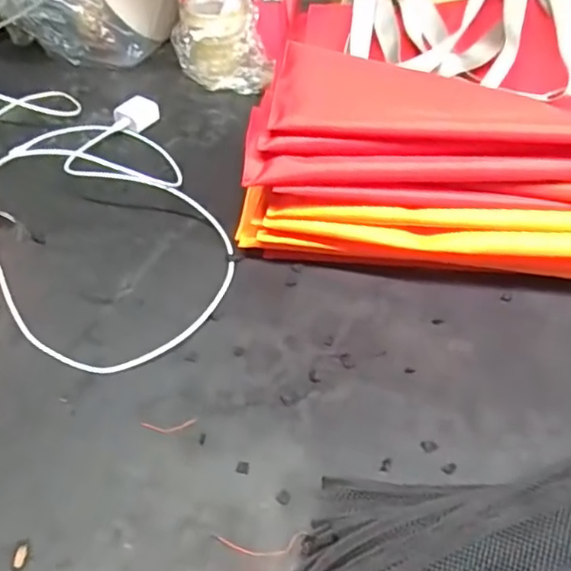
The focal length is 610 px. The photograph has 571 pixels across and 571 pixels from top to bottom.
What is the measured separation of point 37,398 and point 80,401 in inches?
1.45

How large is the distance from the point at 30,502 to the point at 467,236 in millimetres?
449

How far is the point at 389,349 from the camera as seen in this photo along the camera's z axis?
0.558 meters

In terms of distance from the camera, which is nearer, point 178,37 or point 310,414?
point 310,414

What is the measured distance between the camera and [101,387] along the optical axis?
529 millimetres

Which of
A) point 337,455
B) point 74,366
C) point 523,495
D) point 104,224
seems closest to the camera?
point 523,495

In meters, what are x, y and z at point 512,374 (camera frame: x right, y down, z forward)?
(0.198, 0.078, 0.535)

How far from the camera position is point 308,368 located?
543mm

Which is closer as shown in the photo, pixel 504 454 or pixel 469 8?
pixel 504 454

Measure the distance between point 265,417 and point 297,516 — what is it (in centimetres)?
8.8

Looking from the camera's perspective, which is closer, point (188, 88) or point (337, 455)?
point (337, 455)

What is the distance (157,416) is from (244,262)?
0.196 m

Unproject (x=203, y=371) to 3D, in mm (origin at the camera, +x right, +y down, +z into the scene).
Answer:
(-74, 78, 546)

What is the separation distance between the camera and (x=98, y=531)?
17.45 inches

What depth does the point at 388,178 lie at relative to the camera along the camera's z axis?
57.9 cm

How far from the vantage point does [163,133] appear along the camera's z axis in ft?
2.647

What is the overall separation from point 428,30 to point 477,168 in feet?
0.838

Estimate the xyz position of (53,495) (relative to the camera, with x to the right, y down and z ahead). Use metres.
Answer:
(-0.180, 0.163, 0.463)

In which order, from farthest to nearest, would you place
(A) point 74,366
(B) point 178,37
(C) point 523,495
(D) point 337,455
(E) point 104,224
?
1. (B) point 178,37
2. (E) point 104,224
3. (A) point 74,366
4. (D) point 337,455
5. (C) point 523,495

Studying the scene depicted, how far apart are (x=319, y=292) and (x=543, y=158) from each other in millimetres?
236

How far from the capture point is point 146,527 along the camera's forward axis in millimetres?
443

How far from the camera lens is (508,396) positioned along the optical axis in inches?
20.52

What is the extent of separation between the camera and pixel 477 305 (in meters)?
0.583
